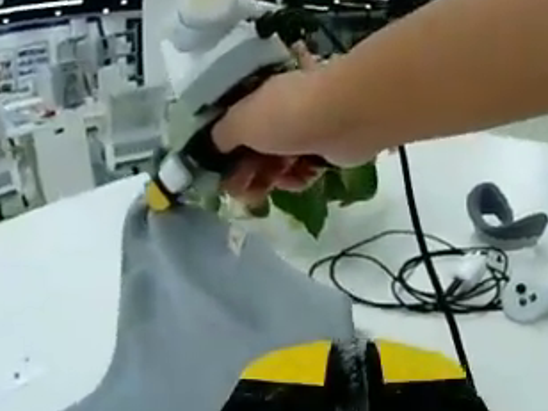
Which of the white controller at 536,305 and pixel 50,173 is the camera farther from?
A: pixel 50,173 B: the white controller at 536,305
A
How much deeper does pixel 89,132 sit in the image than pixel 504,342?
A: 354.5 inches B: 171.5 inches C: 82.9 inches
C
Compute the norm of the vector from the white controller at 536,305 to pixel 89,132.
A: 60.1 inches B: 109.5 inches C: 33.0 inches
B
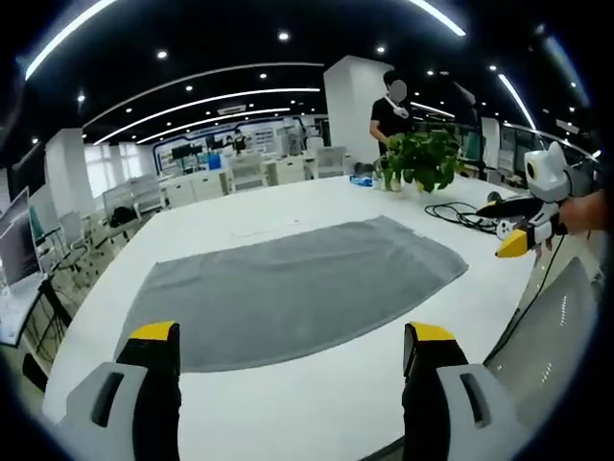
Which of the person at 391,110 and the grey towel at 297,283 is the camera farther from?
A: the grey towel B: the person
B
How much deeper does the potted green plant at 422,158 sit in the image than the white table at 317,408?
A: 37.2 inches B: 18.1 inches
B
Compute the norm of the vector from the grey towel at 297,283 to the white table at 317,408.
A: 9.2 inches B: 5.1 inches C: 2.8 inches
A
